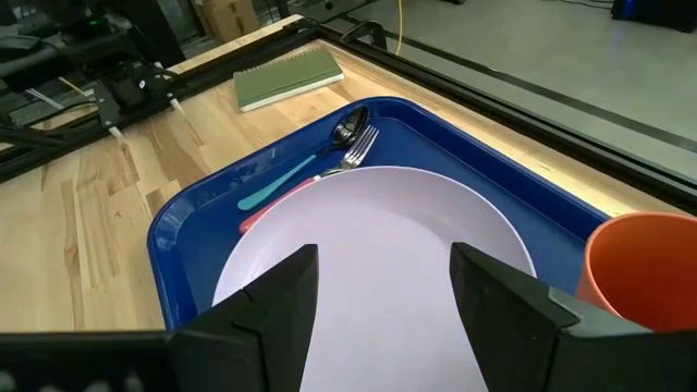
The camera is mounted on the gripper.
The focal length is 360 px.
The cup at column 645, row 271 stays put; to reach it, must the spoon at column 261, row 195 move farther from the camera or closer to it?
Closer
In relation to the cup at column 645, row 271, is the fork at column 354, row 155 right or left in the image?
Left
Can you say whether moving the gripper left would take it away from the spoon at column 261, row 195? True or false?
False
